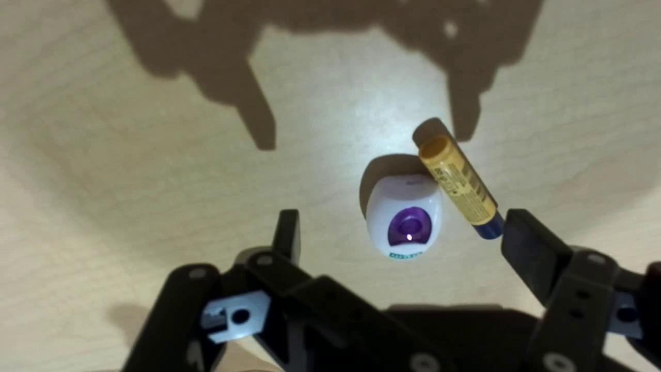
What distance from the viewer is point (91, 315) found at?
248mm

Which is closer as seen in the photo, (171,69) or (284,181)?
(171,69)

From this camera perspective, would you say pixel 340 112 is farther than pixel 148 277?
No

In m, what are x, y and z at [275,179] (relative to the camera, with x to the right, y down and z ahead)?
(-0.029, -0.004, 0.191)

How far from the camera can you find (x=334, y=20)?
148 mm

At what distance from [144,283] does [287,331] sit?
0.559ft

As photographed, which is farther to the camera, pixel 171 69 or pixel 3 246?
pixel 3 246

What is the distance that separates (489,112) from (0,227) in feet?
0.83

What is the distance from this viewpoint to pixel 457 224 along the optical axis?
0.705 feet

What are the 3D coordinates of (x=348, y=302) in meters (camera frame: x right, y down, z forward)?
(0.004, 0.027, 0.089)

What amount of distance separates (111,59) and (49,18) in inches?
0.93

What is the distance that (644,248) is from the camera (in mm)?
234

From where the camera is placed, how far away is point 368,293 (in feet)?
0.81

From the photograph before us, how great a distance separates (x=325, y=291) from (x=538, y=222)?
0.308 ft

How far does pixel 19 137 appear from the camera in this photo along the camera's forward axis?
17.1cm

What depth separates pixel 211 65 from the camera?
15.5 cm

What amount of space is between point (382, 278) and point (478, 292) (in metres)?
0.07

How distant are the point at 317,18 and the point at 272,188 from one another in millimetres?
85

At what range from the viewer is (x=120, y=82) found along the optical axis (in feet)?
0.52

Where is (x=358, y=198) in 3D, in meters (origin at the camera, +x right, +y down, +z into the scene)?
(0.013, 0.006, 0.201)

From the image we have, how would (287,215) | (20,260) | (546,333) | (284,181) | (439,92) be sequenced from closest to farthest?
(546,333) → (287,215) → (439,92) → (284,181) → (20,260)

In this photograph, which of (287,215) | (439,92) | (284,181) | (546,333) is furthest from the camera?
(284,181)

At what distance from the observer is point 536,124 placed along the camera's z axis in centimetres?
17.9
